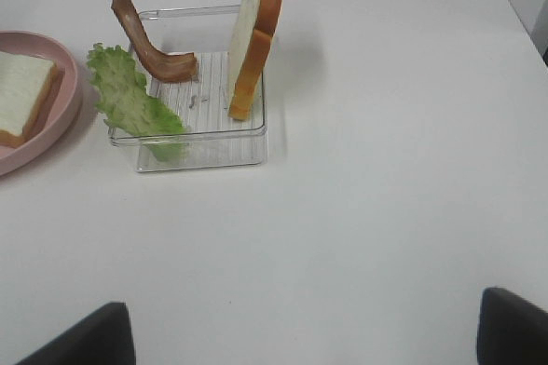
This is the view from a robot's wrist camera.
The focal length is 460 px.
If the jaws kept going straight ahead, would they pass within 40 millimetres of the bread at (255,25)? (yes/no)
No
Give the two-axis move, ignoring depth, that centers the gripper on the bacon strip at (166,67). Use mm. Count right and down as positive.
[-129, -34]
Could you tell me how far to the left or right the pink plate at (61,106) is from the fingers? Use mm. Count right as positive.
-226
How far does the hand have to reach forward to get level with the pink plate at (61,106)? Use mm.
372
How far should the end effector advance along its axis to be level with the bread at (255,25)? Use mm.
305
